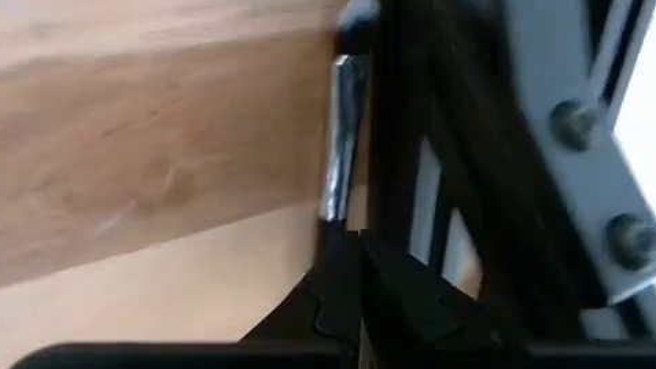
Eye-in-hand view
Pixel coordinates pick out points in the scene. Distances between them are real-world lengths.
- Euclidean point 572,331–point 493,129: 0.037 m
- Euclidean the silver-ferruled brush near 346,128–point 610,275: 0.063 m
- Euclidean point 349,96–point 537,217: 0.051 m
- Euclidean point 255,59–point 242,292: 0.065 m
